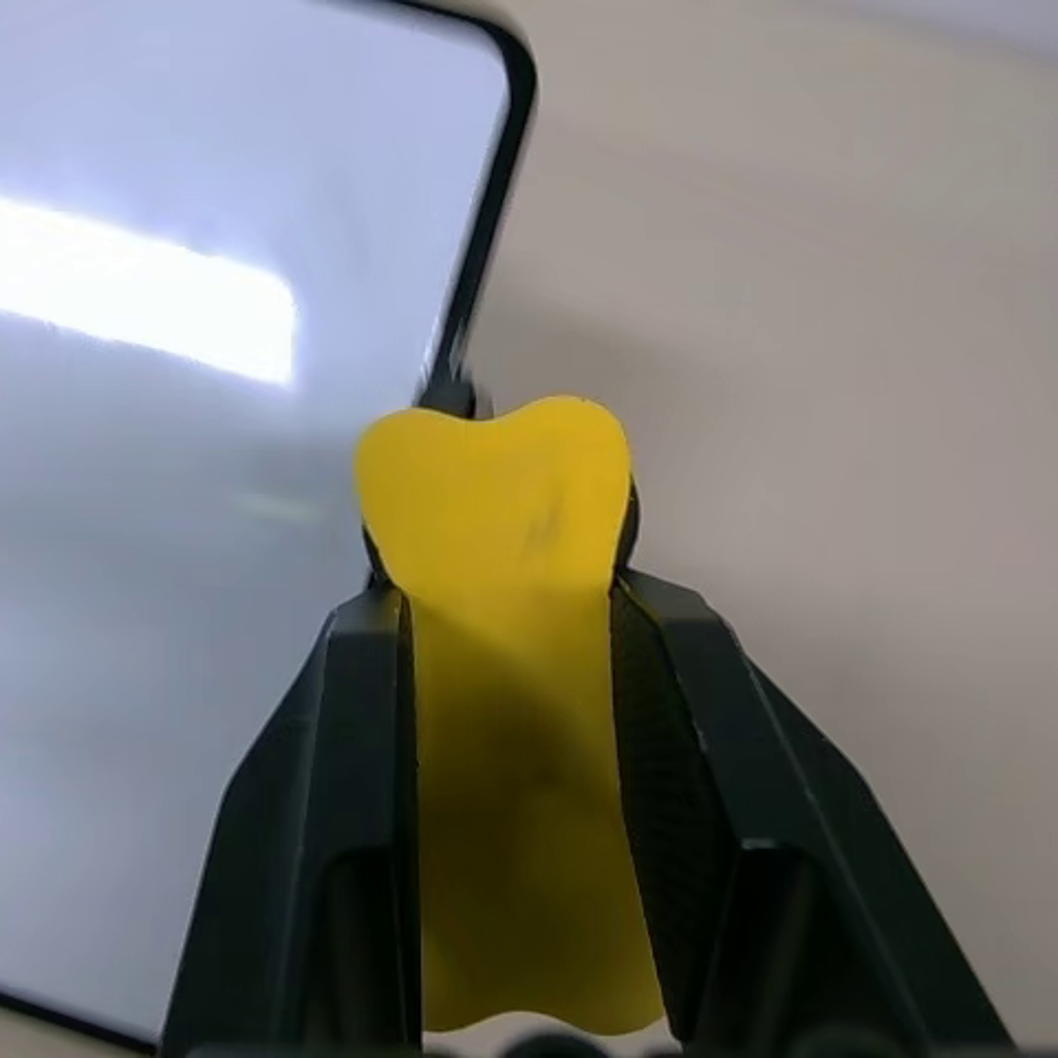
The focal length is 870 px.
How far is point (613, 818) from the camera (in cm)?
9.5
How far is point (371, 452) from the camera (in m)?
0.099
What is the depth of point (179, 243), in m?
0.155
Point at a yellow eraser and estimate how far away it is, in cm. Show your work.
Position in the image: (508, 706)
Endpoints: (488, 419), (546, 1016)
Size in the image = sqrt((546 - 488)**2 + (1016 - 419)**2) = 600 px
True size ~ 6.4 cm
Distance from the camera = focal length * true size / size in the image = 870 * 6.4 / 600 = 9.3 cm
